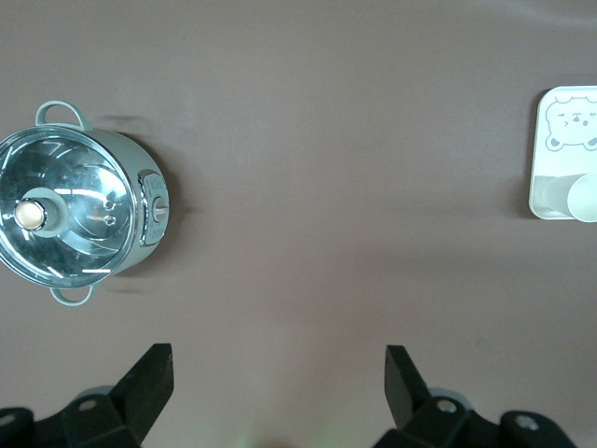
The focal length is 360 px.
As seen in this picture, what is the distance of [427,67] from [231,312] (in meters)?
0.557

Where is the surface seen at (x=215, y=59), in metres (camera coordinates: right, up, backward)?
(-0.145, 0.287, -0.611)

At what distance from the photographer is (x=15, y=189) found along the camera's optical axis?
53.8 centimetres

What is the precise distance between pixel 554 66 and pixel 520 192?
0.694ft

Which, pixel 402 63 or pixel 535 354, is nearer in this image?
pixel 402 63

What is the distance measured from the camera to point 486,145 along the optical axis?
0.620 m

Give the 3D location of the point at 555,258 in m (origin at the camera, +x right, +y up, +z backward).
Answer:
(0.461, -0.054, -0.650)

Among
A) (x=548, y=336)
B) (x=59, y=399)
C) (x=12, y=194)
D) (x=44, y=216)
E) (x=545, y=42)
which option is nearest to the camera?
(x=44, y=216)

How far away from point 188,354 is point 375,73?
2.047 ft

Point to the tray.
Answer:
[559,140]

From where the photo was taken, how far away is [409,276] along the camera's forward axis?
0.665 metres

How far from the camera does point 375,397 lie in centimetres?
71.0

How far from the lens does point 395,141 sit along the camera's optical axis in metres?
0.624

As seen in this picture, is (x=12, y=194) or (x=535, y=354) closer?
(x=12, y=194)

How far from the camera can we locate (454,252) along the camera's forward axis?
2.147ft

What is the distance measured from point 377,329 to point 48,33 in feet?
2.564

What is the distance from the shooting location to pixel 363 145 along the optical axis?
24.69 inches

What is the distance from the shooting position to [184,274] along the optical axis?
68.1cm
